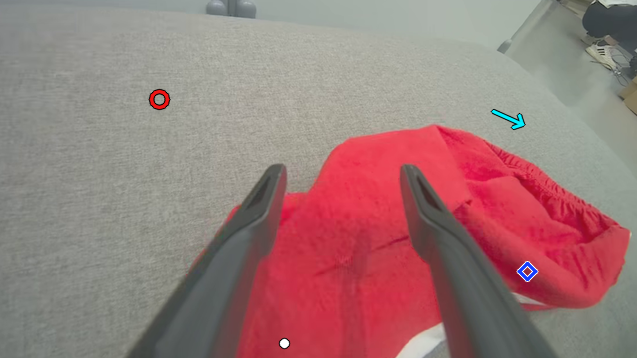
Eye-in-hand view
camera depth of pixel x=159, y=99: 21 centimetres
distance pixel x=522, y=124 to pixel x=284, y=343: 39 centimetres
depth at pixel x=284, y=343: 13 centimetres
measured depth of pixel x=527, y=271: 14 centimetres
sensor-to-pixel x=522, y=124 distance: 36 centimetres
